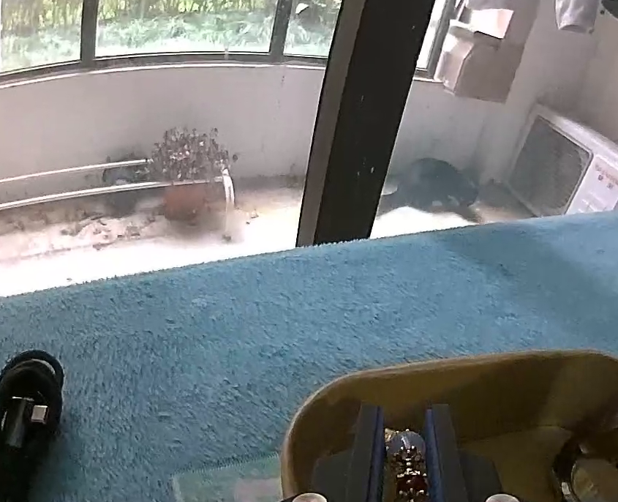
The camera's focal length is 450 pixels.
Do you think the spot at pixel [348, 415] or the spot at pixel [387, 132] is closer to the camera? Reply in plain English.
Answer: The spot at pixel [348, 415] is nearer the lens.
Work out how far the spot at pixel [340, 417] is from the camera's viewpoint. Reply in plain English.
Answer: That's 14.1 cm.
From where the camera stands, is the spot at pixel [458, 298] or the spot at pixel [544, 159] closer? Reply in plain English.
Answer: That's the spot at pixel [458, 298].
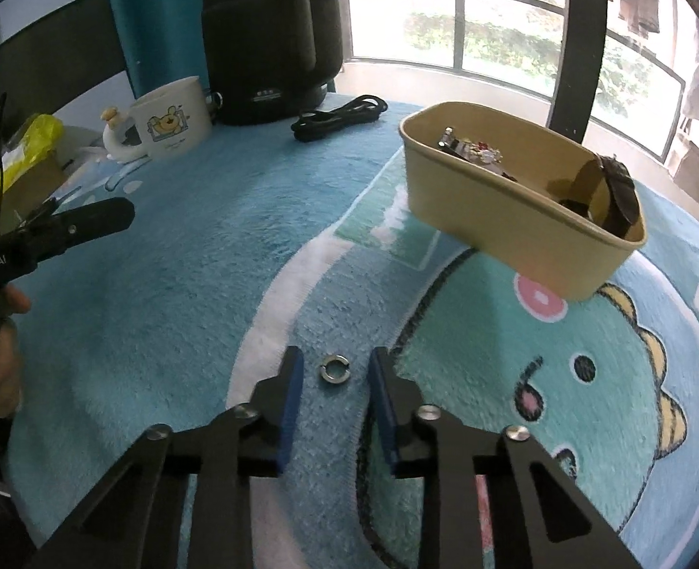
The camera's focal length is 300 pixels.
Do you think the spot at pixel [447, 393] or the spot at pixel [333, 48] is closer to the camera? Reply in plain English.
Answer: The spot at pixel [447, 393] is nearer the lens.
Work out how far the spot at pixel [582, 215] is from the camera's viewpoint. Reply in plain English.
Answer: That's 15.8 cm.
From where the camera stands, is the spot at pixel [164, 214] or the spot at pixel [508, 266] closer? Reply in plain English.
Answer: That's the spot at pixel [508, 266].
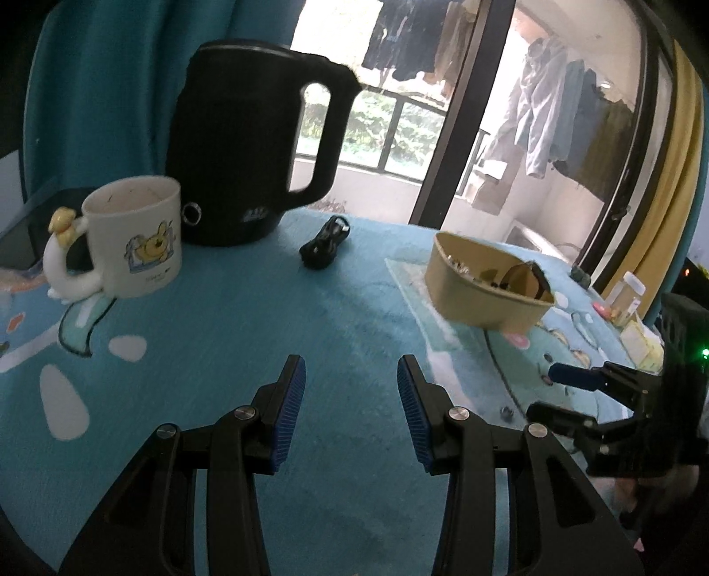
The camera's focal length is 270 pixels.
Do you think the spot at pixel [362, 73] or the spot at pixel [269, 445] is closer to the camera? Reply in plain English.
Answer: The spot at pixel [269, 445] is nearer the lens.
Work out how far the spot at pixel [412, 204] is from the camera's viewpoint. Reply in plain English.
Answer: That's 194.9 cm.
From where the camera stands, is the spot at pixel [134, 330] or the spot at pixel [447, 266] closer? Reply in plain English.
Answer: That's the spot at pixel [134, 330].
